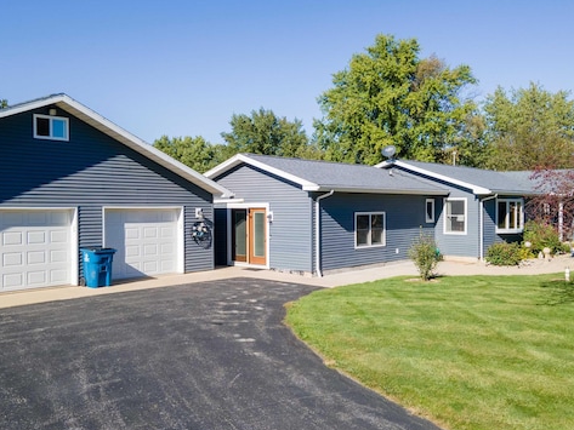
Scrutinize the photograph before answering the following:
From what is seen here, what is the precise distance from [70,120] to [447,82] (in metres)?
33.3

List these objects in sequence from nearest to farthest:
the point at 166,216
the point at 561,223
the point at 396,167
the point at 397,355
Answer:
the point at 397,355
the point at 561,223
the point at 166,216
the point at 396,167

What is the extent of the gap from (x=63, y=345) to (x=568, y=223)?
9980mm

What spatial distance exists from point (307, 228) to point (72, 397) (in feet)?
36.1

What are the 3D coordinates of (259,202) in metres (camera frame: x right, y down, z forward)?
(-1.03, -0.46, 17.87)

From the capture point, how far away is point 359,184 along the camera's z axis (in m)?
17.6

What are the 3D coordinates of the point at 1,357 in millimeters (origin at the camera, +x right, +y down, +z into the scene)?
(-4474, 2249, 7669)

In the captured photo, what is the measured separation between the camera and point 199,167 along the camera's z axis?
48.9 metres

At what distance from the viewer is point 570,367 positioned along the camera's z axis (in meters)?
6.84

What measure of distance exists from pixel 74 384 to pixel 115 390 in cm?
67

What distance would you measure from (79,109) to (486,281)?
13238mm

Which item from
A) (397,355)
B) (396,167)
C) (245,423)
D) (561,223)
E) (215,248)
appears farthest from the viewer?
(396,167)

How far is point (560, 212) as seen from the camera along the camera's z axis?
35.4 ft

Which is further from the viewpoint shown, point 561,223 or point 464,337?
point 561,223

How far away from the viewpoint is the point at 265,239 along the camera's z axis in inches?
705

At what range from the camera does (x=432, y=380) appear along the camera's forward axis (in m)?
6.35

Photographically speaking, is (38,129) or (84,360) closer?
(84,360)

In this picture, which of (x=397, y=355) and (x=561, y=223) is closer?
(x=397, y=355)

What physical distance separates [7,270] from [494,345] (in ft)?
39.9

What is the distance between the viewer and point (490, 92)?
5524cm

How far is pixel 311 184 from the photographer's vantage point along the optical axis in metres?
15.8

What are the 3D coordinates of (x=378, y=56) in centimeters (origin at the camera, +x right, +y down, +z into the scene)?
(757, -1321, 3937)

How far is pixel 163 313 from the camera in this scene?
10.7 metres
